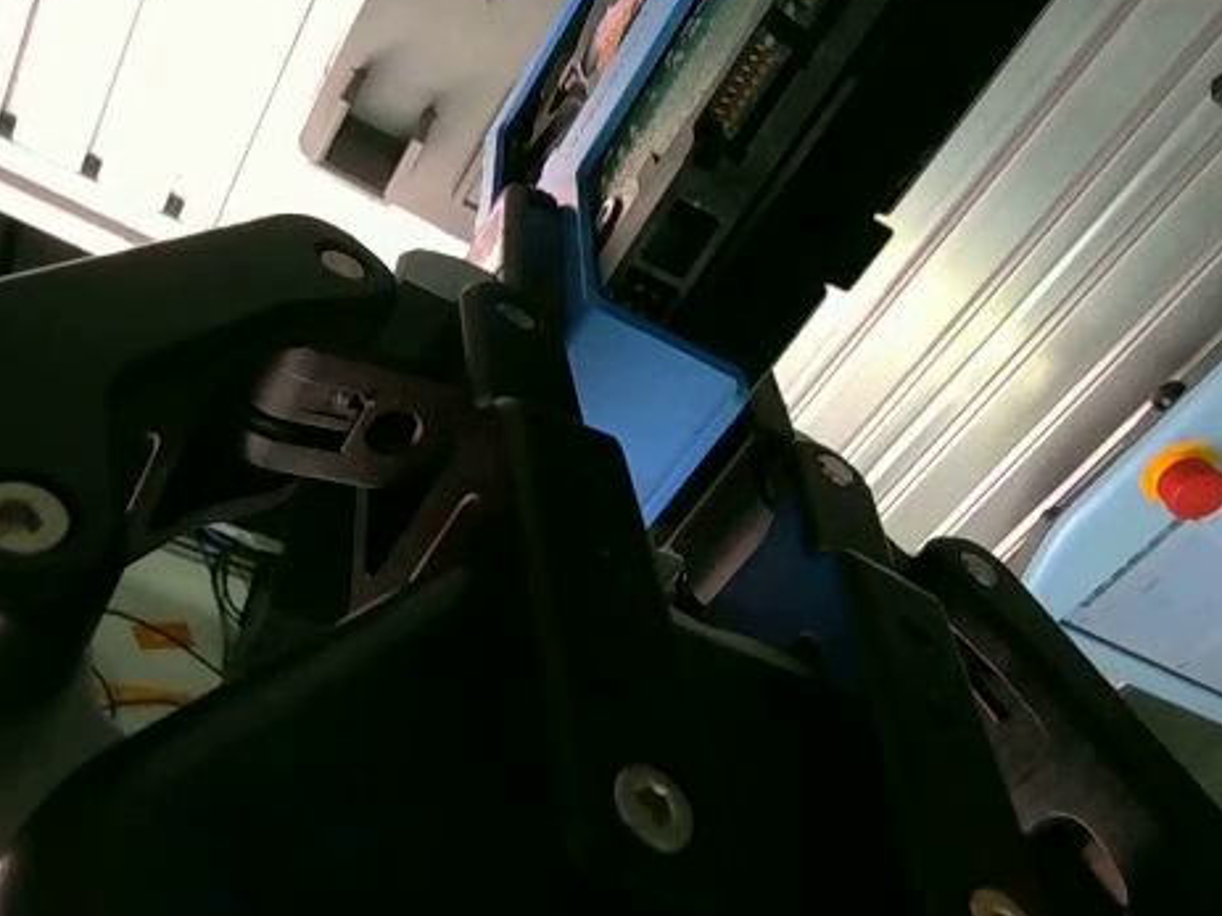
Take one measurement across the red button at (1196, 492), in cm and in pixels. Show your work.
True size ≈ 3.0 cm
Edge pixels: (1169, 464), (1215, 511)
Size in pixels = √((1215 − 1169)² + (511 − 464)²) = 66 px
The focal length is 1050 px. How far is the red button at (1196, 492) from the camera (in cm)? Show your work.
Depth = focal length × true size / size in pixels = 1050 × 3.0 / 66 = 47.7 cm
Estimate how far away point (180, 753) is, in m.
0.06
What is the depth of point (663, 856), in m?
0.07
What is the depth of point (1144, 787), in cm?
10.0
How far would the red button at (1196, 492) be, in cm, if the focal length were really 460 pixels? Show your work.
Depth = focal length × true size / size in pixels = 460 × 3.0 / 66 = 20.9 cm
